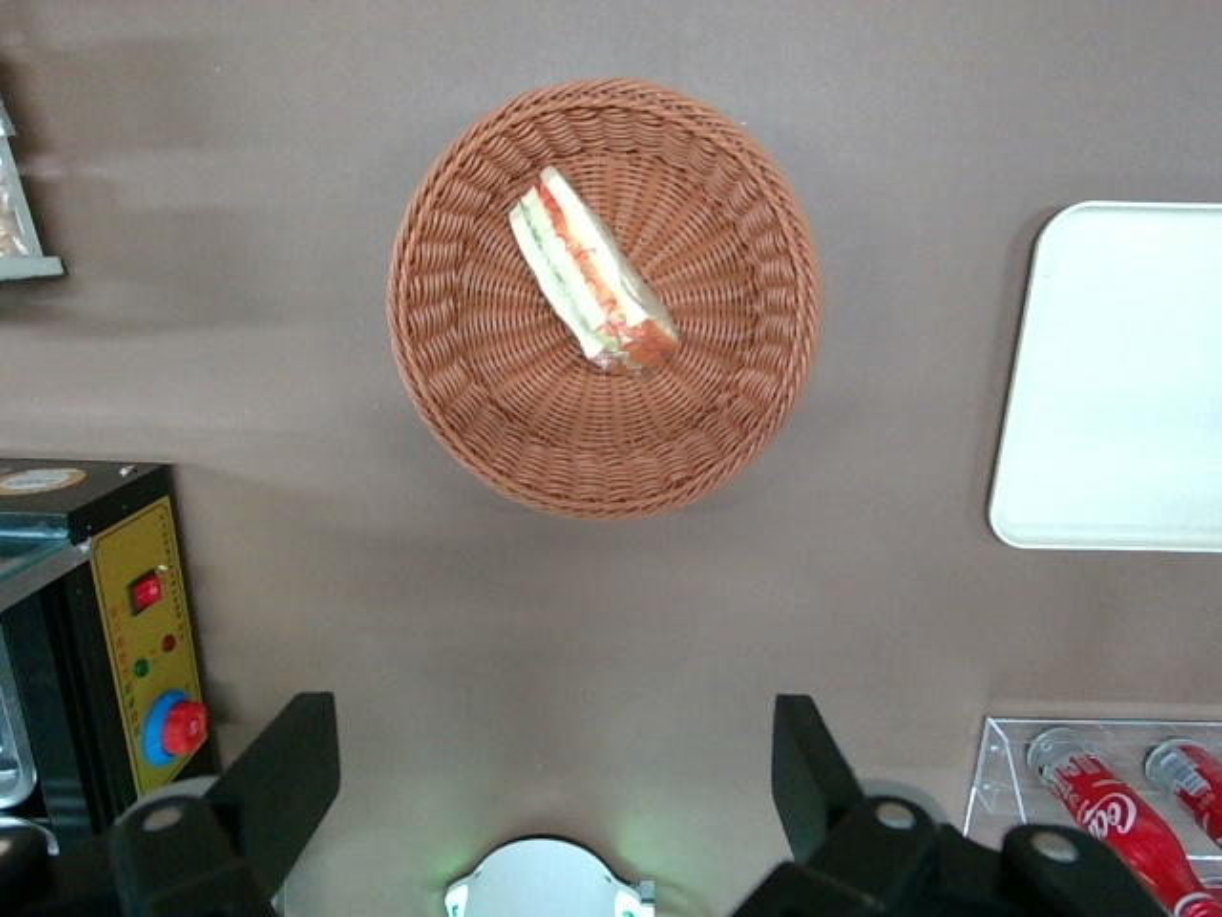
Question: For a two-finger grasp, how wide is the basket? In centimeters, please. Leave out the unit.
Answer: 29.0

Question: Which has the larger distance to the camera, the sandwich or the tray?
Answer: tray

